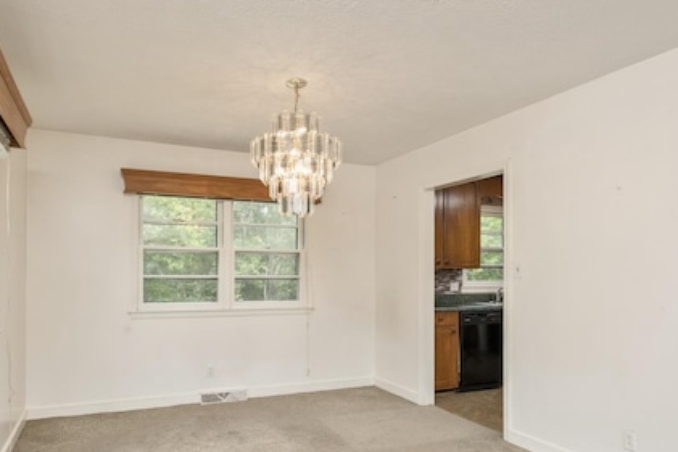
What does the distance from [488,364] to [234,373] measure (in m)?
2.83

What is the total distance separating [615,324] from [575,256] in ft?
1.60

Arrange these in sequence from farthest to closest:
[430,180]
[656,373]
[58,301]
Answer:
[430,180] > [58,301] > [656,373]

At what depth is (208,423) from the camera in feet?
11.9

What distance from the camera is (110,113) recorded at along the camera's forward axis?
344cm

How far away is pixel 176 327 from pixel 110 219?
1.19m

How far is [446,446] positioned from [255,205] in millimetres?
2797

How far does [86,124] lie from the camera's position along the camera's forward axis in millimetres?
3687

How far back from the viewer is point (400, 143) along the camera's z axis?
455cm

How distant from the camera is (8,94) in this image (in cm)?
226

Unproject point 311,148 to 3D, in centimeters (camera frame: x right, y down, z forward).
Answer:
(-18, -45, 273)

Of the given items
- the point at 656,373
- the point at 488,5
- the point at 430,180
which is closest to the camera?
the point at 488,5

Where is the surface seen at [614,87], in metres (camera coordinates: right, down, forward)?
(1.64, -0.83, 3.11)

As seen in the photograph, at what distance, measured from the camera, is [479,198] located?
18.1ft

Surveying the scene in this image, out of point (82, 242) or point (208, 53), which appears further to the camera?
point (82, 242)

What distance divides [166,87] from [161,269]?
191 centimetres

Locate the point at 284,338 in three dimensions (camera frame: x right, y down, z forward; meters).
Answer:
(-0.59, 1.19, 4.70)

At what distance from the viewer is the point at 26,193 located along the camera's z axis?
11.9 ft

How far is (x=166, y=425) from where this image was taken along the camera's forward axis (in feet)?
11.6

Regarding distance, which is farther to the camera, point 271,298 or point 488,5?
point 271,298

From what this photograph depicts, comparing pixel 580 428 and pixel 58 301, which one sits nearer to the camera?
pixel 580 428

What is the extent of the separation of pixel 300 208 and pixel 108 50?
4.63ft

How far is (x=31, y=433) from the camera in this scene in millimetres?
3201
